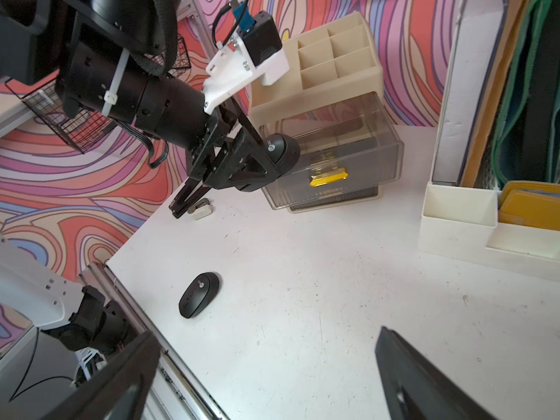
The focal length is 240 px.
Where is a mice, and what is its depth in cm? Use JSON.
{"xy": [203, 287], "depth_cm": 49.1}
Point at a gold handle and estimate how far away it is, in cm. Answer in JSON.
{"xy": [338, 174], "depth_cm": 32.0}
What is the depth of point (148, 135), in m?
0.242
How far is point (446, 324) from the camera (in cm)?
34.2
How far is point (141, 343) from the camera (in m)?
0.085
